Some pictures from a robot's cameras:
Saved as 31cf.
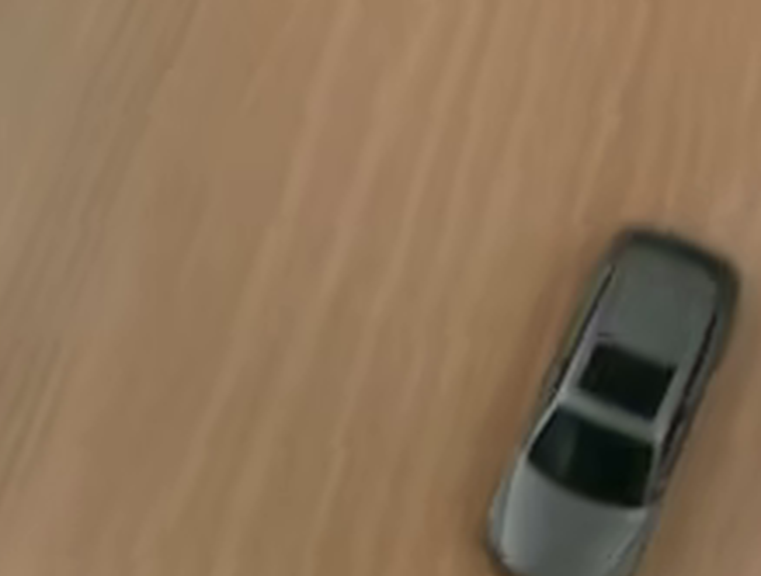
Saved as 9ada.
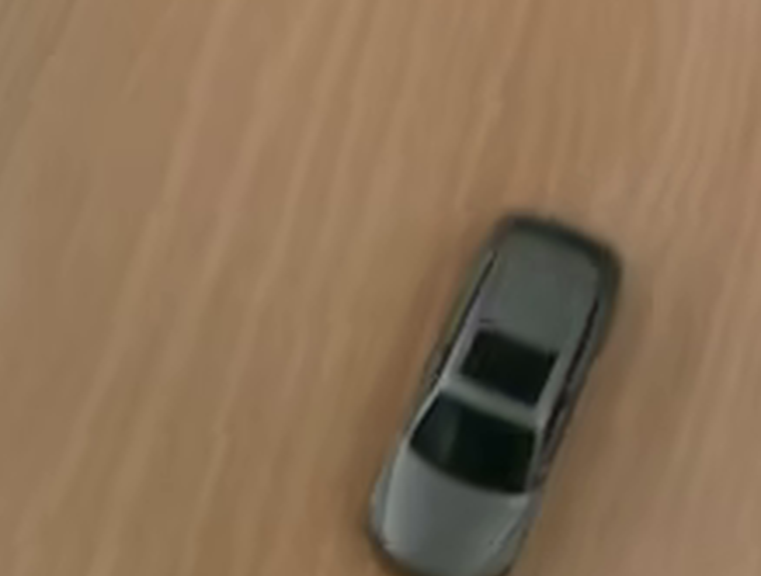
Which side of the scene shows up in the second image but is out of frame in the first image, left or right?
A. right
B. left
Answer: A
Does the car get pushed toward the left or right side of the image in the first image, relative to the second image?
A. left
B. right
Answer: B
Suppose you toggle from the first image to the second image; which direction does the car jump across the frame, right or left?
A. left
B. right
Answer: A
